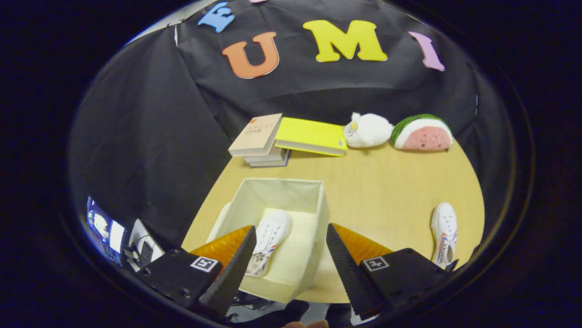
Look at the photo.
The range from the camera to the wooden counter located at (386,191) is 38.0 centimeters.
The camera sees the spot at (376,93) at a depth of 56.4 centimeters.
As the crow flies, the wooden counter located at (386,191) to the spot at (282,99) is 68.9 centimeters.
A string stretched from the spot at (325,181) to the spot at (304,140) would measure 17.6 centimeters.
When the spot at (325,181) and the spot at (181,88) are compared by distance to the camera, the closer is the spot at (325,181).
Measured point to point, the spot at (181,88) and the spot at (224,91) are 32.6 centimeters apart.
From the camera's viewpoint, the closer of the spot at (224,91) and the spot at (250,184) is the spot at (250,184).
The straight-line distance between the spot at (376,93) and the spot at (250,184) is 71.6 centimeters.
